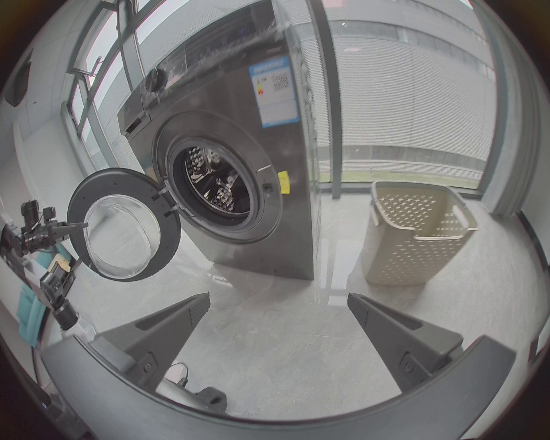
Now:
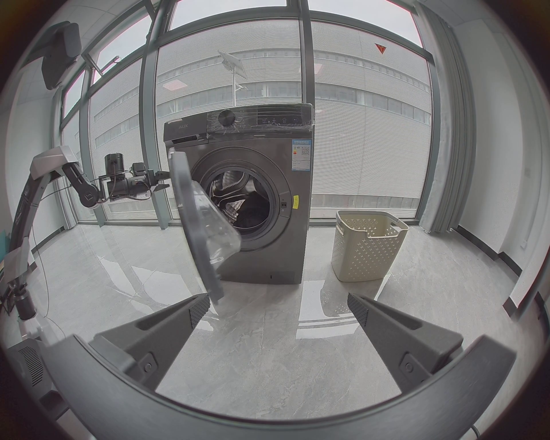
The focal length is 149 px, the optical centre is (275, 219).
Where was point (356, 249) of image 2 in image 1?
[395, 250]
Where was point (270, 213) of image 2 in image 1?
[253, 201]
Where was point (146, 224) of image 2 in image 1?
hidden
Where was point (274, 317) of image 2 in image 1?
[273, 319]
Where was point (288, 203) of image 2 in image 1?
[274, 184]
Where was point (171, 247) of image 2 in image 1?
hidden
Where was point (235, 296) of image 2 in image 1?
[238, 286]
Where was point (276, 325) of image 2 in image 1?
[273, 330]
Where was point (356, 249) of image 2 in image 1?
[394, 251]
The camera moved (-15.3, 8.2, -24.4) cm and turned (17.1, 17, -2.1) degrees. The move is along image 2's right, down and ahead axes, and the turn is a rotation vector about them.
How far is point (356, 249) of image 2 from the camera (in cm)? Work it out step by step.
In image 1: (394, 251)
Lens distortion: too large to triangulate
Depth by eye: about 65.8 cm
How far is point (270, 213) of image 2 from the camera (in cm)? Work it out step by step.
In image 1: (253, 201)
Lens distortion: small
With the camera's turn undone = (253, 201) rotated by (-17.1, -17, 2.1) degrees = (203, 245)
Shift in x = 203 - 270 = -67 px
Pixels from centre = 203 - 275 = -72 px
Depth = (focal length * move right - pixels from centre * move ahead) / shift = (149 * (-15.3) - (-72) * (-24.4)) / (-67) = (-2279.7 - 1756.8) / (-67) = -4036.5 / (-67) = 60.2 cm
